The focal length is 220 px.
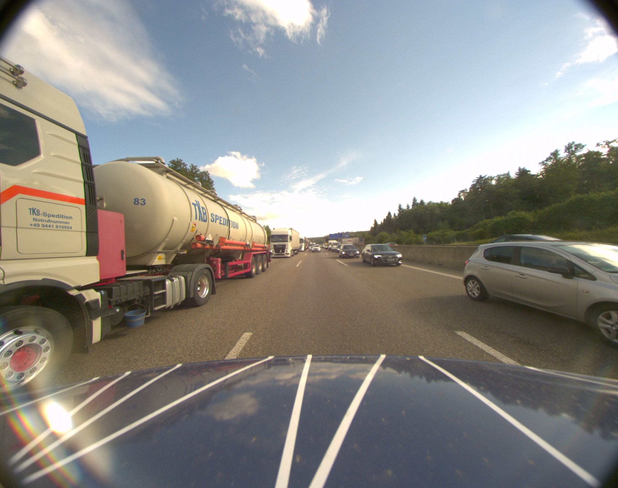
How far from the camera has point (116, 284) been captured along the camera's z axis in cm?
362

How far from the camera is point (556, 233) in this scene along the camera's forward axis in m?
30.9

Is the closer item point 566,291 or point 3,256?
point 3,256

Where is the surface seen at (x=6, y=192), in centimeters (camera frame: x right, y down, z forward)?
(-297, -52, 212)

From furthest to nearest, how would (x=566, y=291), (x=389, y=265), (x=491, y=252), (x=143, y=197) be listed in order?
(x=389, y=265)
(x=491, y=252)
(x=143, y=197)
(x=566, y=291)

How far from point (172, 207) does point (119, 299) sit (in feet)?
7.33

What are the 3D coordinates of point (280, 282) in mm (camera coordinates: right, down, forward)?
(-1316, 1615, 9650)

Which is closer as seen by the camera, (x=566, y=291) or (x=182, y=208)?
(x=566, y=291)

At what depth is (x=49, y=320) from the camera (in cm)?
274

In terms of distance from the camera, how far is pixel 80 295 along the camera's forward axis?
2751 millimetres

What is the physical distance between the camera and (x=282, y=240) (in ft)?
88.1

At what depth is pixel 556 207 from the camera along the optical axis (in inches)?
1291

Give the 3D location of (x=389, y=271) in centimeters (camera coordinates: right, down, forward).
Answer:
(449, 141, 1234)

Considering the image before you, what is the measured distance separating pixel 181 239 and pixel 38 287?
306 cm

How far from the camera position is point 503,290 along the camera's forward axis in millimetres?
4456

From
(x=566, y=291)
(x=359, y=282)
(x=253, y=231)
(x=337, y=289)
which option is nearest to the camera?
(x=566, y=291)

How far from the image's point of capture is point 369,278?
9821 millimetres

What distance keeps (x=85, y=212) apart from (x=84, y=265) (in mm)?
688

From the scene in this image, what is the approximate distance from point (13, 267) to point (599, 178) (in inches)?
4221

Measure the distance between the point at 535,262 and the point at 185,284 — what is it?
7429 millimetres

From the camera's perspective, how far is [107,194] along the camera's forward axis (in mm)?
3999

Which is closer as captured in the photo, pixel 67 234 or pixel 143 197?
pixel 67 234

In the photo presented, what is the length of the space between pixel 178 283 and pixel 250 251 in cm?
552
